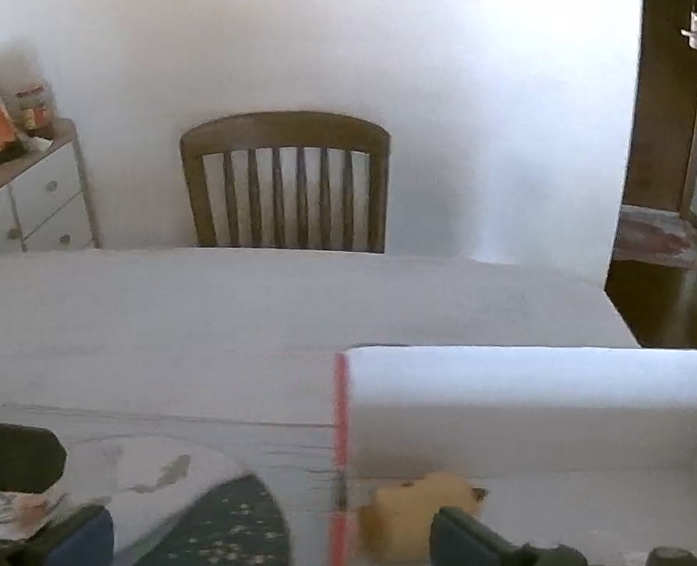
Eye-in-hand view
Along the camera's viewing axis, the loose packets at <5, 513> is 0.333 metres out.
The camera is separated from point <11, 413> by 0.439 metres.
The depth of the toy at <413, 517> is 0.309 metres.
